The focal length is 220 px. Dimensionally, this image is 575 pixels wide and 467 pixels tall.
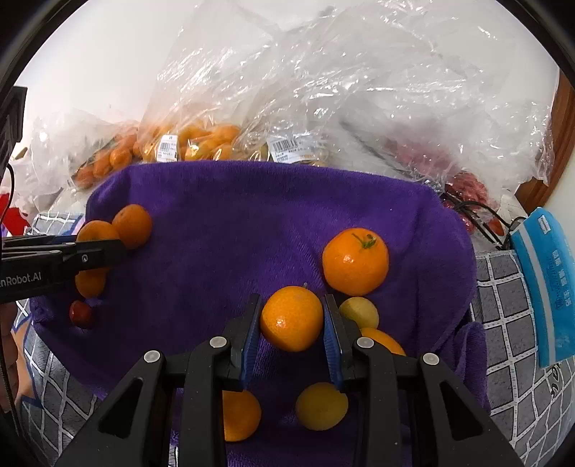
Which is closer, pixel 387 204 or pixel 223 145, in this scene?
pixel 387 204

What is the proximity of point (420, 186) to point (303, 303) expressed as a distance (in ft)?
0.481

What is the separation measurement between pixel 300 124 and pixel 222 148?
95 mm

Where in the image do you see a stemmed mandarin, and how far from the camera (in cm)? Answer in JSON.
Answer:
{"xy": [355, 260], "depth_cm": 12.3}

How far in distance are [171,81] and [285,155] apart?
185 mm

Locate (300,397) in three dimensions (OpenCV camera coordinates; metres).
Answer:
(0.004, 0.077, 0.093)

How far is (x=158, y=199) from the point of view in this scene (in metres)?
0.195

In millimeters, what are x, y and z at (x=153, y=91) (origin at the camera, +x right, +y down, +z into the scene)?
(-182, -202, 198)

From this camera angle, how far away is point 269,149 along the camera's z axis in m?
0.202

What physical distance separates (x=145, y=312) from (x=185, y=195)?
0.382 feet

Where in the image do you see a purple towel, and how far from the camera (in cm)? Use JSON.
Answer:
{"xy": [252, 223], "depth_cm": 18.1}

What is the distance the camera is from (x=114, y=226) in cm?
14.4

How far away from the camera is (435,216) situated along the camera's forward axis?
152mm

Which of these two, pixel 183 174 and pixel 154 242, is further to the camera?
pixel 183 174

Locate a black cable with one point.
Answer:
(482, 205)

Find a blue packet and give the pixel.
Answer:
[542, 284]

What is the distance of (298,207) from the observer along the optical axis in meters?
0.187

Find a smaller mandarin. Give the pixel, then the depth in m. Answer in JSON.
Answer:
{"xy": [292, 318], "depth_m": 0.097}

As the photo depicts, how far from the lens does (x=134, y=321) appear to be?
126mm

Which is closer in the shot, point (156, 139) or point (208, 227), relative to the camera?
point (208, 227)

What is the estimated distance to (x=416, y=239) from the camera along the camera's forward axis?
0.160 meters

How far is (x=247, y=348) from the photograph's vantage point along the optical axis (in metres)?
0.076
